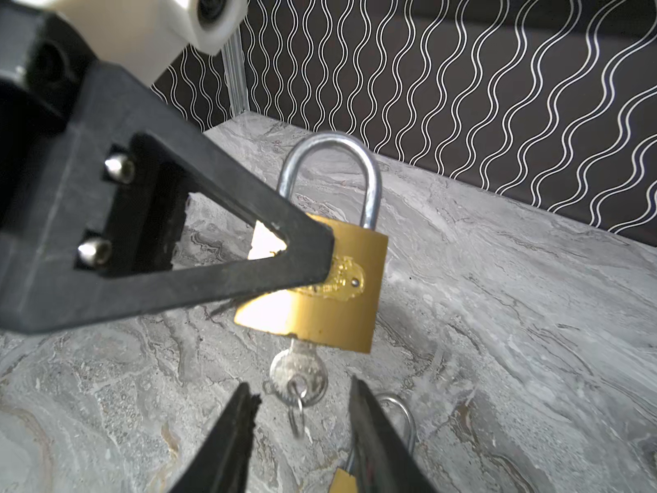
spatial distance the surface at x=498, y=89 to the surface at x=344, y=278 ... 20.5 inches
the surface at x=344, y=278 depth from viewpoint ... 3.7 inches
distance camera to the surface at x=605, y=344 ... 13.0 inches
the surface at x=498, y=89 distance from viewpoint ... 18.3 inches
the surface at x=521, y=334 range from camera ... 12.9 inches
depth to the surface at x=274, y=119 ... 26.3 inches
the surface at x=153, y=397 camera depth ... 9.8 inches
